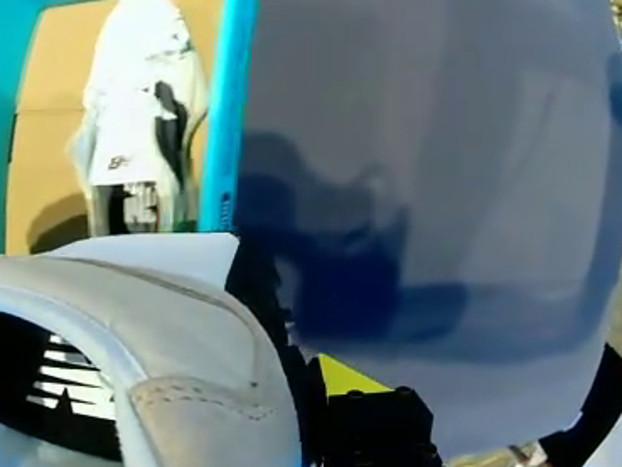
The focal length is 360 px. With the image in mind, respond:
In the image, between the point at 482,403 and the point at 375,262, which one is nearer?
the point at 375,262

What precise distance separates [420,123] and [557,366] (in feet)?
1.46

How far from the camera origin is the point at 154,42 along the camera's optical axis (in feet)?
0.84

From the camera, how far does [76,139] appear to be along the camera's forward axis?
232 millimetres

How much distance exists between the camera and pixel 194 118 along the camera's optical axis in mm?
319

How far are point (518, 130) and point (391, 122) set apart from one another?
7.13 inches

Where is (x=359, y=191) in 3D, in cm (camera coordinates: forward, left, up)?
(37.5, -5.2, 4.4)

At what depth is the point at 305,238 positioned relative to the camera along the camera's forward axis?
374 millimetres

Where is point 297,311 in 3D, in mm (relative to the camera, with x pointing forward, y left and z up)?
(382, 14, -85)

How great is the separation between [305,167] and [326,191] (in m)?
0.03

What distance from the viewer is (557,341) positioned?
1.448 ft

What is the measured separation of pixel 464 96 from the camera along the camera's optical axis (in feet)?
1.23

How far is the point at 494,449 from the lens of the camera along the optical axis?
1.498 feet

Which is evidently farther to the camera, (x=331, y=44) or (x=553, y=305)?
(x=553, y=305)

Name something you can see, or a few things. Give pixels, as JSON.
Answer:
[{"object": "white shoe", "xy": [176, 434]}]

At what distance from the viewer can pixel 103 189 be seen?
0.27 m

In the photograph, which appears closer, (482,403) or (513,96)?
(513,96)

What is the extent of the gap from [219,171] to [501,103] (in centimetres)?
35.6
